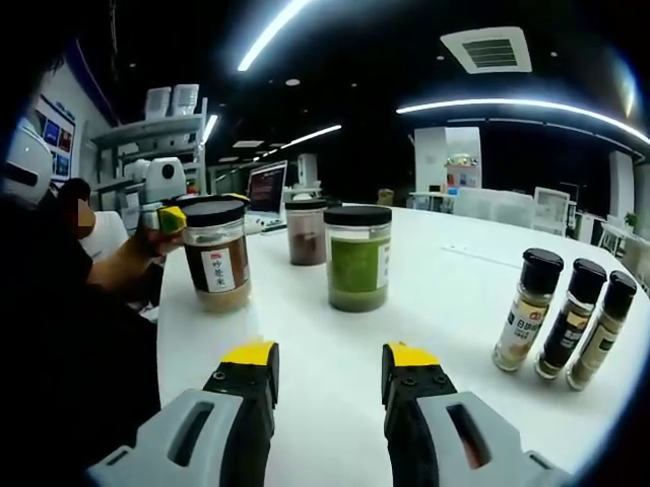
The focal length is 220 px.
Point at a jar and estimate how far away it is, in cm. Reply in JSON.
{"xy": [358, 228], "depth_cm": 22.5}
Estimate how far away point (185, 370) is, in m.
0.148
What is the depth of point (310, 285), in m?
0.333
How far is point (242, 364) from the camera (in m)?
0.079
